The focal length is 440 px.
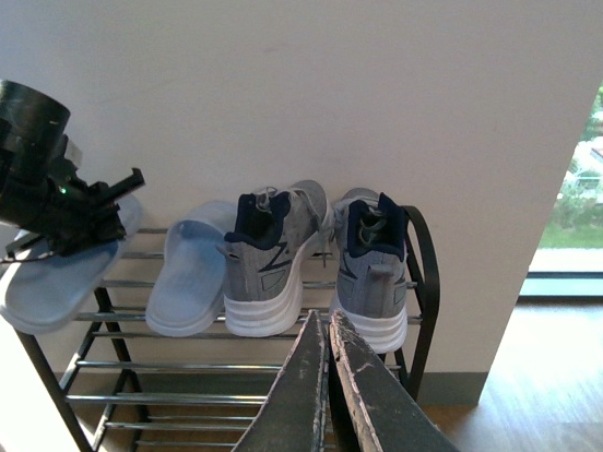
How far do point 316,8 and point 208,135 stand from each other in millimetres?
215

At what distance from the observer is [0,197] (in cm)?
36.4

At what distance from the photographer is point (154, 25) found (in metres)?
0.513

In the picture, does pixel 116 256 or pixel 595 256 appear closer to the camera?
pixel 116 256

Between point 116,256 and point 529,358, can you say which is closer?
point 116,256

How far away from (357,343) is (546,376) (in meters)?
1.199

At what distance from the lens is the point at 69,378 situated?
24.51 inches

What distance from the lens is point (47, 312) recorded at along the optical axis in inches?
17.90

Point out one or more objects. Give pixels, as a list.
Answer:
- rack [413, 242]

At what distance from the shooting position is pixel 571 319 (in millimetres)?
1232

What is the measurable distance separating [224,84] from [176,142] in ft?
0.360

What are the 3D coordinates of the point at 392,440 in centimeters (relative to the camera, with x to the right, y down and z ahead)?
(1.3, 3.1, 6.2)

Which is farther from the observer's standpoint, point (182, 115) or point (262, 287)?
point (182, 115)

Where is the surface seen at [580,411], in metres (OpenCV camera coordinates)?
(0.633, 0.420, 0.992)

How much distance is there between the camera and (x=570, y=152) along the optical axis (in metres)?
0.596

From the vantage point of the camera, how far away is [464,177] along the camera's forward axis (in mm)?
621

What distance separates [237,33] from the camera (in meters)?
0.516

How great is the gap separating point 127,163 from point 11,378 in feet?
2.673
